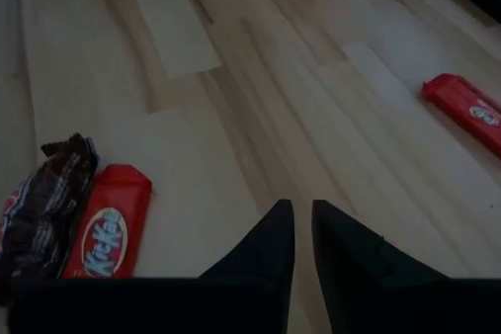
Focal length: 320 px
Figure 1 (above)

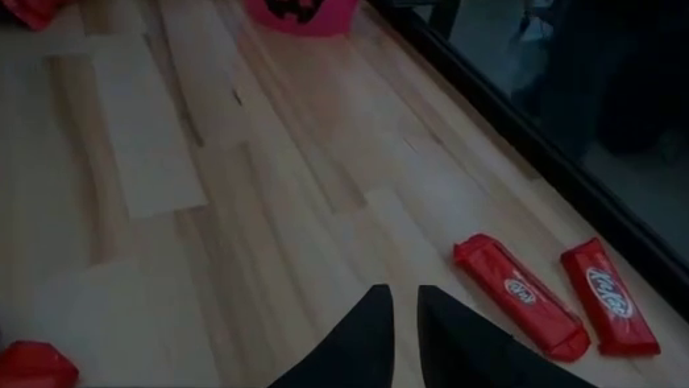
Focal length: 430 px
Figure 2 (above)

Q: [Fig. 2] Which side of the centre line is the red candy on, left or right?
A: right
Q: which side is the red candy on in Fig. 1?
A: left
